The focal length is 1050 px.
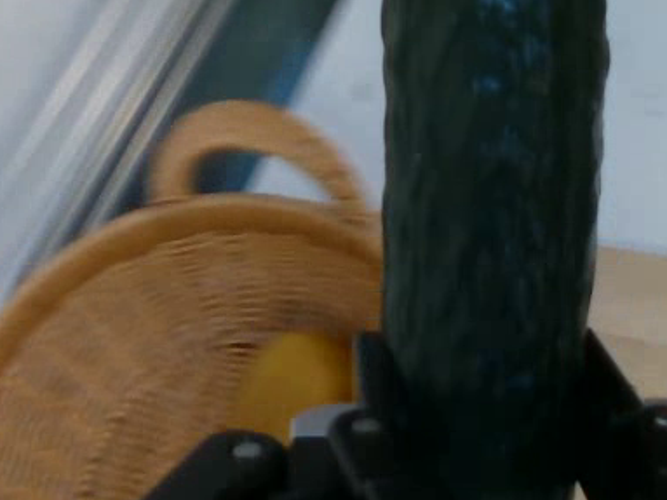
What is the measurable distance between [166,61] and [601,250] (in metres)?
0.333

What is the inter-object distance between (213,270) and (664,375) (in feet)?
0.727

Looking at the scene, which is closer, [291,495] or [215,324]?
[291,495]

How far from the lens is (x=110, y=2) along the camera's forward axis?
74.8 centimetres

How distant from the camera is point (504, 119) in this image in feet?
0.460

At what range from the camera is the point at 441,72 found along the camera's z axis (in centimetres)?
14.1

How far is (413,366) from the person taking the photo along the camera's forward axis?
15.8cm

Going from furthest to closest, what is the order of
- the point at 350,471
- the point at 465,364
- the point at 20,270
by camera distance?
the point at 20,270 → the point at 465,364 → the point at 350,471

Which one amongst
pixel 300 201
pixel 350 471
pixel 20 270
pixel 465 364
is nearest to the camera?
pixel 350 471

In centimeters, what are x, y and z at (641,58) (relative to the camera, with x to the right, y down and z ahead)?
(17.2, -10.8, 59.8)

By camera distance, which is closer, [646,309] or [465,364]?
[465,364]

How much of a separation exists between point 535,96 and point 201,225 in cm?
39.9

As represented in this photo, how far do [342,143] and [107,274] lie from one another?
16.8 centimetres

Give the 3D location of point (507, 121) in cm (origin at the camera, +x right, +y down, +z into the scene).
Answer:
(2.3, -1.7, 14.0)

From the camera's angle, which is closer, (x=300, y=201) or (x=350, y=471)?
(x=350, y=471)

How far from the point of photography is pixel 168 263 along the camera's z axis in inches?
21.11

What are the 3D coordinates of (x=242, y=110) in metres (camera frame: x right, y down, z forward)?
(-0.043, -0.066, 0.497)

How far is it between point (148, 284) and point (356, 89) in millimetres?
187

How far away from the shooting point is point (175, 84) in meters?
0.717

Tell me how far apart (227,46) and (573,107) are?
0.637 m

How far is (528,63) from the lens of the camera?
0.453ft

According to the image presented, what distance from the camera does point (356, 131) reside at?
62.2 cm

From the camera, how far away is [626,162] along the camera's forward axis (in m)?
0.568
